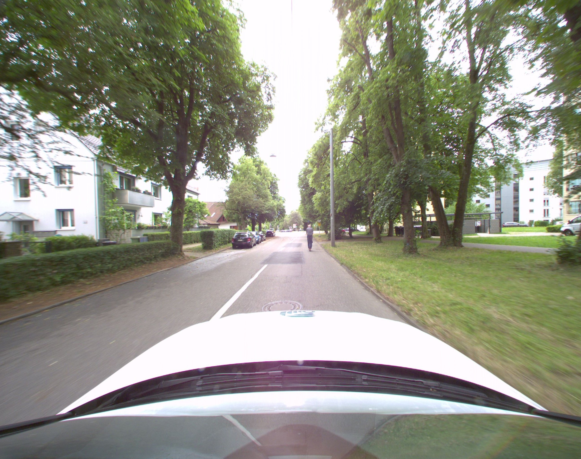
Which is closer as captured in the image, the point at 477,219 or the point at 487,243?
the point at 487,243

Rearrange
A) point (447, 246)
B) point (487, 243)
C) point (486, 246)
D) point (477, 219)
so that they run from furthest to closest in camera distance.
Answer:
point (477, 219) > point (487, 243) > point (486, 246) > point (447, 246)

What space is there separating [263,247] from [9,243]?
13937 millimetres

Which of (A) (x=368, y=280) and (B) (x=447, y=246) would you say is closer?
(A) (x=368, y=280)

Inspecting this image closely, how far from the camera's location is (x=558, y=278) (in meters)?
5.68

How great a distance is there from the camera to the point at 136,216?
18936 millimetres

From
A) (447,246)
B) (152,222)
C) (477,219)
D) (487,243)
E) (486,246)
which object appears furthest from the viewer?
(477,219)

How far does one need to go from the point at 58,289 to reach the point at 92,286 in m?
0.65

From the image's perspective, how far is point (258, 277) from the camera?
23.4 feet

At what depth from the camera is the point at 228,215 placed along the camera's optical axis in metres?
39.0

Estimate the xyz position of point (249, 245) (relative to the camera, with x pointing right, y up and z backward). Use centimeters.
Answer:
(-402, -154, -1941)

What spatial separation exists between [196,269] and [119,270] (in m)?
2.52

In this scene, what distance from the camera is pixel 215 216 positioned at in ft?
184

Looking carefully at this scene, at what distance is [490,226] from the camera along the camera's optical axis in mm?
29274

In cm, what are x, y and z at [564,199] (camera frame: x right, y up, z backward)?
(889, 93, -716)

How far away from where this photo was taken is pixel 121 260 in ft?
26.6

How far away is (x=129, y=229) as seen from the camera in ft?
51.1

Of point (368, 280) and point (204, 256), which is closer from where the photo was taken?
point (368, 280)

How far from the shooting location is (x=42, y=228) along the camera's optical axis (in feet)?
48.1

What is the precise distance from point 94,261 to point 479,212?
44.5m

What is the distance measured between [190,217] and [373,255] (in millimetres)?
26872

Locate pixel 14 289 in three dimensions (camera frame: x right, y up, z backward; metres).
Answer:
(-6.20, -1.35, -4.82)

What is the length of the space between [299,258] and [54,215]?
17.0 metres
